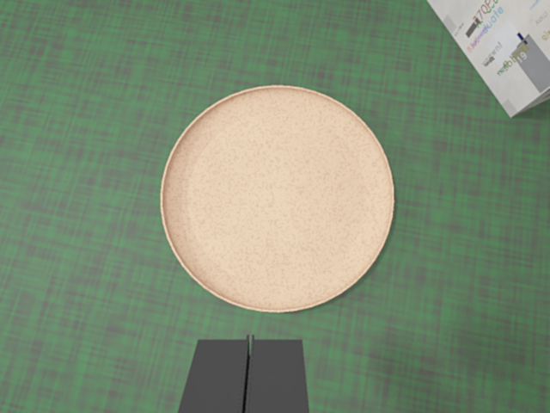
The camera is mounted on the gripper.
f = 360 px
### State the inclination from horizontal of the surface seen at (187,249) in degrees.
27°

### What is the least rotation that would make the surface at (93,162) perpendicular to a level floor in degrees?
90°

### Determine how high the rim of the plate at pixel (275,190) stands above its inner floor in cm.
1.2 cm

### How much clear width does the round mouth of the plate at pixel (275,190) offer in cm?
18.0 cm

